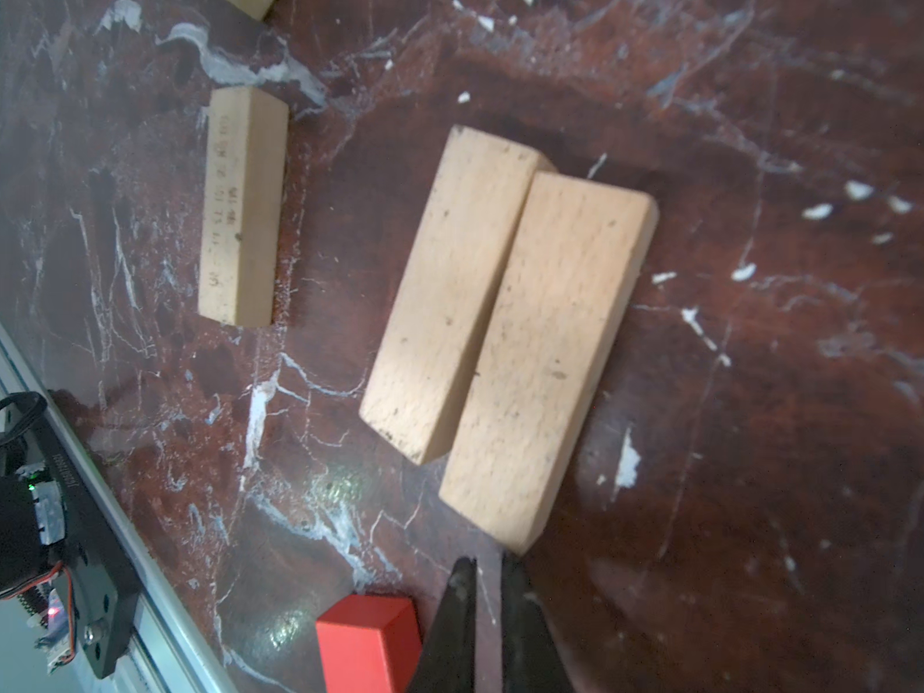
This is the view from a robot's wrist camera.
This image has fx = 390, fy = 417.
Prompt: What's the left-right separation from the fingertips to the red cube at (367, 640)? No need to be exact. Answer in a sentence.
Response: I need to move sideways to line up with the red cube at (367, 640), and the move is 3 centimetres to the left.

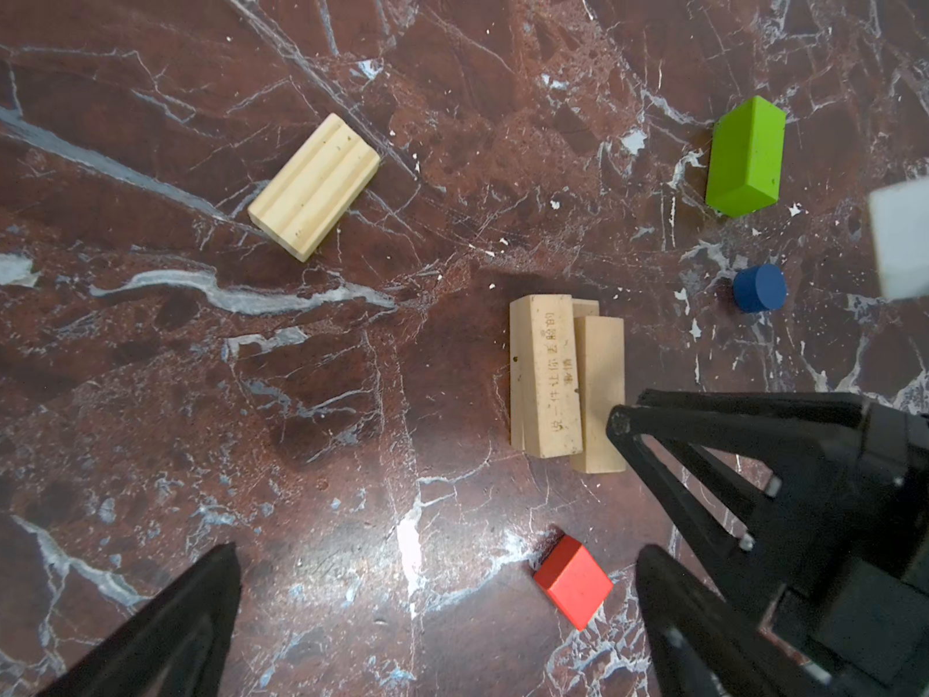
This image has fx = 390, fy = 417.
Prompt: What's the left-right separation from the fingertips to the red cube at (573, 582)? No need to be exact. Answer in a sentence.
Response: I need to move sideways to line up with the red cube at (573, 582), and the move is 7 centimetres to the right.

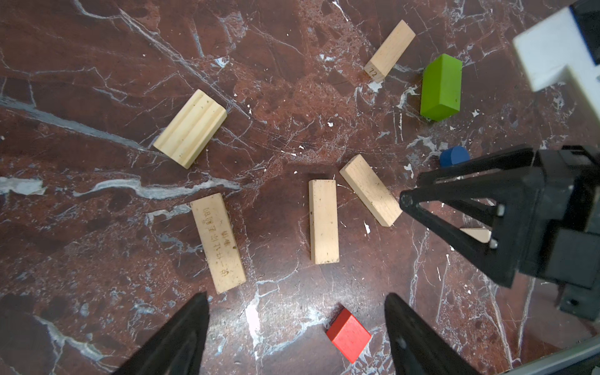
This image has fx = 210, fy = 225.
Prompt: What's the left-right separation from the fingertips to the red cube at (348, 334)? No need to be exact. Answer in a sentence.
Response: I need to move sideways to line up with the red cube at (348, 334), and the move is 5 centimetres to the right.

